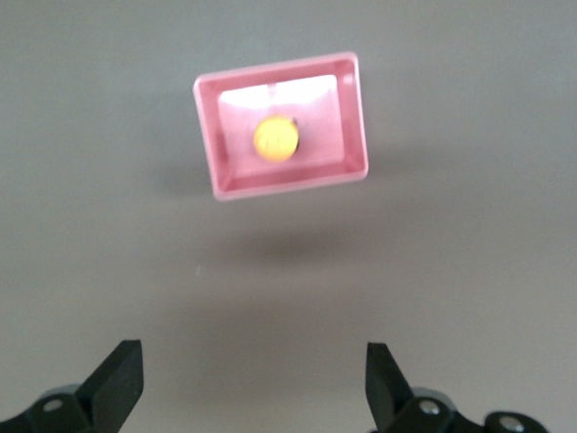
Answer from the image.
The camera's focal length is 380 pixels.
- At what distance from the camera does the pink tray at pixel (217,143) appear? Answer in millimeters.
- Around 370 mm
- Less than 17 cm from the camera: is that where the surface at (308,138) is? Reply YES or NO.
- NO
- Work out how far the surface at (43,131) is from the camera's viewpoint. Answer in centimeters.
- Around 39 cm
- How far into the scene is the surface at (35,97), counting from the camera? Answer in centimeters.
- Around 38 cm
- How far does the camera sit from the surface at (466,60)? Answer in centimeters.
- Around 39 cm
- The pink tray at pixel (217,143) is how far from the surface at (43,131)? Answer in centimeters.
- Around 19 cm
